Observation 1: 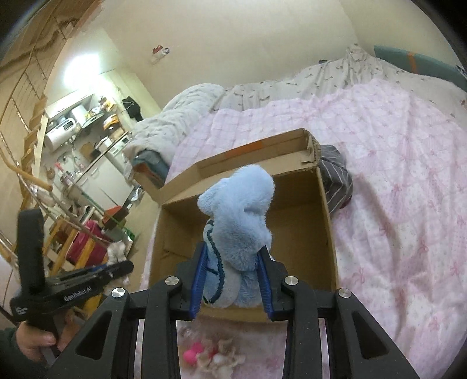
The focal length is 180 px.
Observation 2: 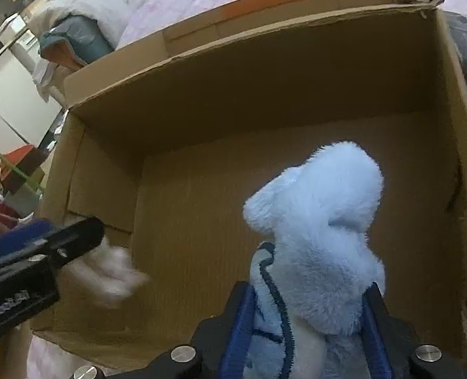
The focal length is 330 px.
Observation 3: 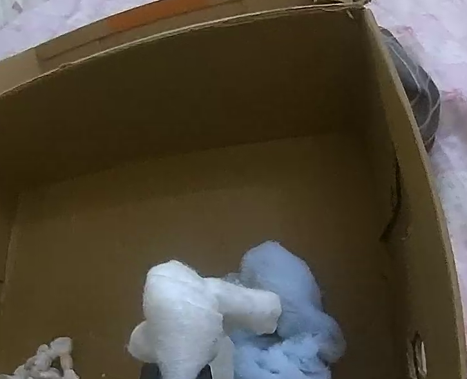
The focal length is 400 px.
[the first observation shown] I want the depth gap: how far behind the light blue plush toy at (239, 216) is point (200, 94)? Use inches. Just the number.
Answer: 37.2
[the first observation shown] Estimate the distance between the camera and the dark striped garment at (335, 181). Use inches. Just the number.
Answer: 10.6
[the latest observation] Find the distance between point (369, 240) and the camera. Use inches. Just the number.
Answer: 8.7
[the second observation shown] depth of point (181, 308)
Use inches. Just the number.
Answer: 9.9
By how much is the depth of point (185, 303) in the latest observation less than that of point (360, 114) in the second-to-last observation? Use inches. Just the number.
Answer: 4.5
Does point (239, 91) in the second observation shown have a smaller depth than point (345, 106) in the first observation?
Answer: Yes.
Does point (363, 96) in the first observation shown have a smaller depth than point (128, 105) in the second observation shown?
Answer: No.
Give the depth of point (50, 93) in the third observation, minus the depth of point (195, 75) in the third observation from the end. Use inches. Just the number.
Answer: -44.9
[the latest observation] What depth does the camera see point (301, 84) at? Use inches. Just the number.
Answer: 8.7
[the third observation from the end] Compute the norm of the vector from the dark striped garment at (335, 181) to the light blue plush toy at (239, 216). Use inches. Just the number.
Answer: 9.7
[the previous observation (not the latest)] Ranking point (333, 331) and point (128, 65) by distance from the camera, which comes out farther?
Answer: point (128, 65)
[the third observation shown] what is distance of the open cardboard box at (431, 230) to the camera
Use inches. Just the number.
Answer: 5.1
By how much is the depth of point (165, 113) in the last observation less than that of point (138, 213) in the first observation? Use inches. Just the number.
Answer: 68.6
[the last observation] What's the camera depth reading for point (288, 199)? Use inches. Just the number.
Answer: 9.7
